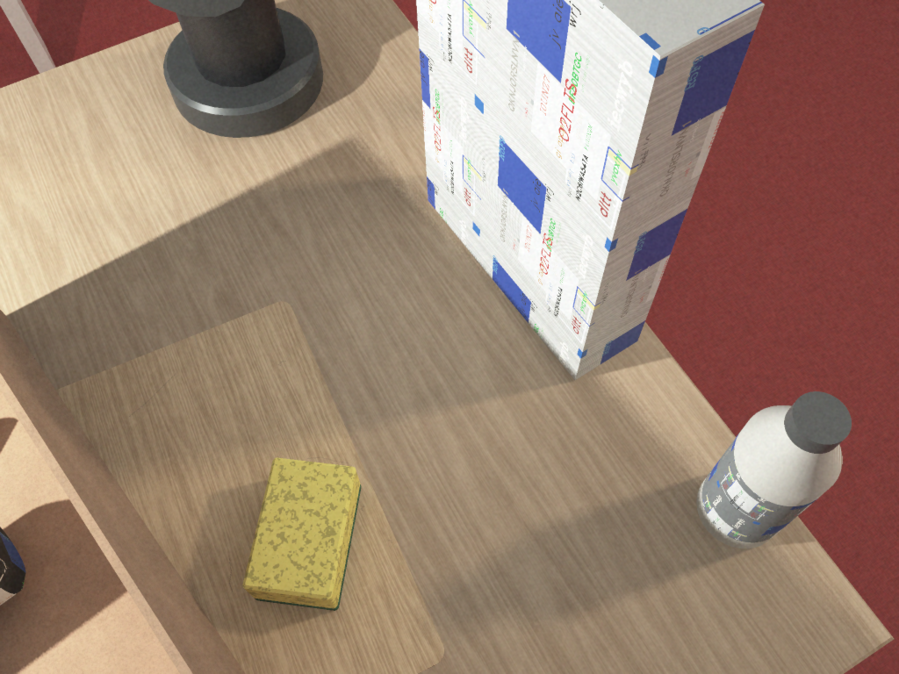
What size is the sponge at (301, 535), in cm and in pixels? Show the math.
True size ≈ 8.9 cm
Edges: (289, 604), (315, 463)
Apparent size = √((315 − 289)² + (604 − 463)²) = 143 px
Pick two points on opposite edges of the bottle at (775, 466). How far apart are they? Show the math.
True size ≈ 5.5 cm
Edges: (742, 429), (809, 505)
Apparent size = √((809 − 742)² + (505 − 429)²) = 101 px
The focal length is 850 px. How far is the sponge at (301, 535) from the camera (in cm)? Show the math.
Depth = focal length × true size ÷ apparent size = 850 × 8.9 ÷ 143 = 52.9 cm
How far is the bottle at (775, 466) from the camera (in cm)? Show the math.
Depth = focal length × true size ÷ apparent size = 850 × 5.5 ÷ 101 = 46.3 cm
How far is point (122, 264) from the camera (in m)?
0.675
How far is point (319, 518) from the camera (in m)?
0.535
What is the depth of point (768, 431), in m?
0.465
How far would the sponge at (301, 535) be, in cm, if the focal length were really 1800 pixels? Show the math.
Depth = focal length × true size ÷ apparent size = 1800 × 8.9 ÷ 143 = 112.0 cm
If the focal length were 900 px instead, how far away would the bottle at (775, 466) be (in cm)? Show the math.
Depth = focal length × true size ÷ apparent size = 900 × 5.5 ÷ 101 = 49.0 cm
